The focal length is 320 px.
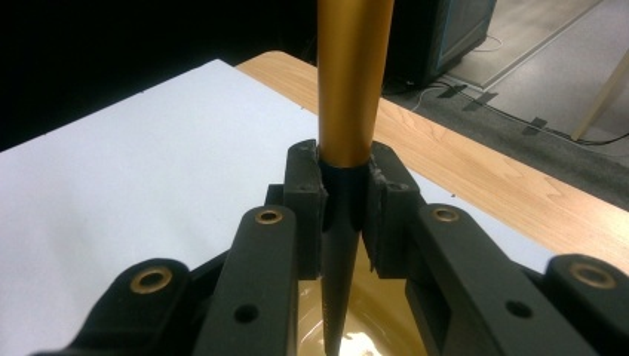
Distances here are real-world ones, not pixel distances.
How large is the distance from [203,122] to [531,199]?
0.356 meters

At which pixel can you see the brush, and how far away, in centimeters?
(341, 149), 8.9 centimeters

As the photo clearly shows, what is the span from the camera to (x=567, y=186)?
0.303 meters

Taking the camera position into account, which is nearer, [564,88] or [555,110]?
[555,110]

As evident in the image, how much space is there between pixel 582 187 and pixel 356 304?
4.299 feet

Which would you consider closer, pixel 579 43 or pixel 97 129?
pixel 97 129

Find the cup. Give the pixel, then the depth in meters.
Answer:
(364, 328), 0.212 meters

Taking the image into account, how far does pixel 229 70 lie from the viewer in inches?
18.44

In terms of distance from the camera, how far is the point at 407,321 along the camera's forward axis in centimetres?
20.7

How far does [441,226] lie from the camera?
71mm

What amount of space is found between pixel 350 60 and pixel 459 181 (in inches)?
10.98

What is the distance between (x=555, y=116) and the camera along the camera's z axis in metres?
1.401

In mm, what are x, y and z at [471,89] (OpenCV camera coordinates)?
(780, -442, 1584)

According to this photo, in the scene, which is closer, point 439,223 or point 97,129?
point 439,223

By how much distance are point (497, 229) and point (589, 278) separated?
0.216m

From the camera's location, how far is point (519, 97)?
1512 mm

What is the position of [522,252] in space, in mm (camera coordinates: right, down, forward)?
(157, 55, 239)

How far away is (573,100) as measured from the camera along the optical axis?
146.9cm

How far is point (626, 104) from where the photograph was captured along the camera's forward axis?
1.418 metres
